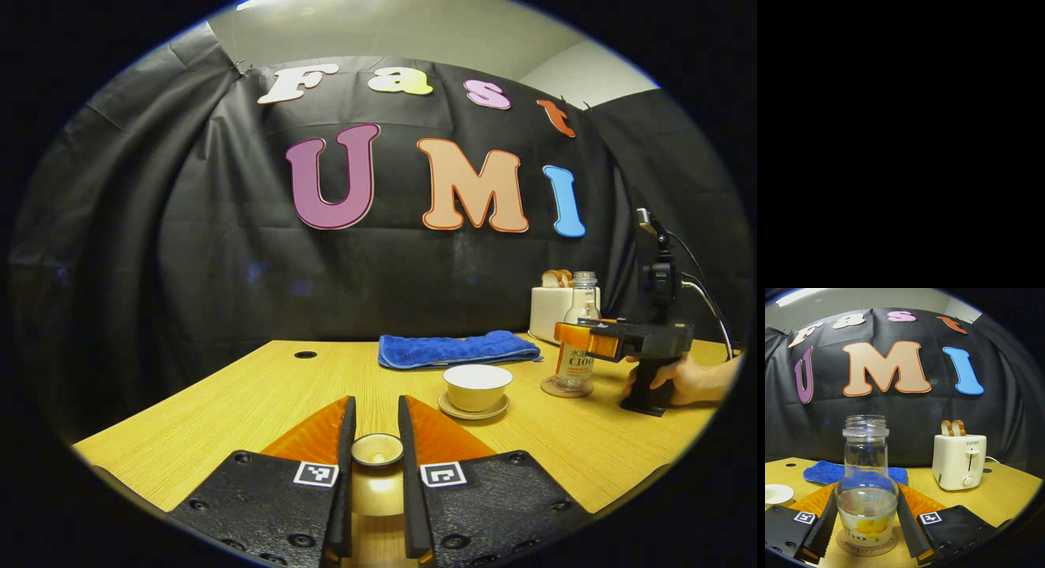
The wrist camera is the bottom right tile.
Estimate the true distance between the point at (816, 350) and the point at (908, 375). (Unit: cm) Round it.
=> 61 centimeters.
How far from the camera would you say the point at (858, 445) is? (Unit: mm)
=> 95 millimeters.
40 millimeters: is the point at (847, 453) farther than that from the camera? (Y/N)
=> Y.
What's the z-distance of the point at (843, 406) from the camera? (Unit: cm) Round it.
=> 52 centimeters.
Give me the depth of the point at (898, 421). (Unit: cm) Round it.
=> 53 centimeters.
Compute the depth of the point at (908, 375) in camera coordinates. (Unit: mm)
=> 518 millimeters.
